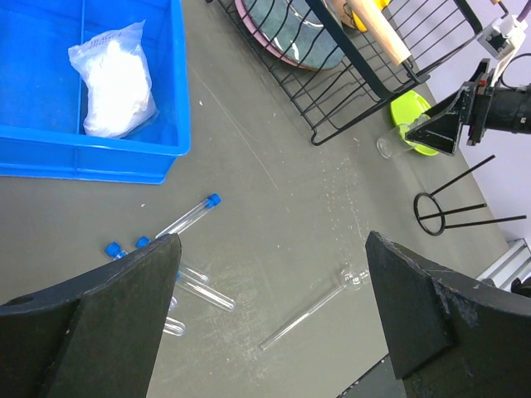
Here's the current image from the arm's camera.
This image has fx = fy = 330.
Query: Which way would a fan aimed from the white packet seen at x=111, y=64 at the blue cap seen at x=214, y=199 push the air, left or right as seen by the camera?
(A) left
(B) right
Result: (B) right
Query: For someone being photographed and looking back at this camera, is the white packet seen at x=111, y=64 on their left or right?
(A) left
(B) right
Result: (B) right
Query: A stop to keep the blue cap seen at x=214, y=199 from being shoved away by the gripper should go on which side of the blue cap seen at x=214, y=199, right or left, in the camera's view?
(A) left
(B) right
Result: (A) left
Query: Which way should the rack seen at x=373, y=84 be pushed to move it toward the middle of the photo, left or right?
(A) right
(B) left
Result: (B) left
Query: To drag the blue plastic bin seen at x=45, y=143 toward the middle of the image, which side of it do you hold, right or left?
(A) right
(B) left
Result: (A) right
